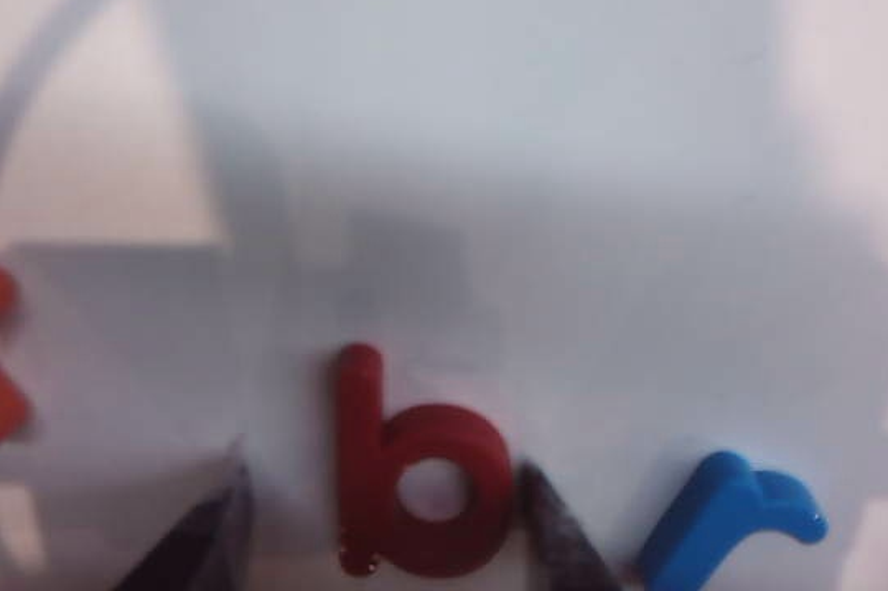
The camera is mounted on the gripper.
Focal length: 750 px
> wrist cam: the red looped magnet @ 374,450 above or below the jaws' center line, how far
Up 0.003 m.
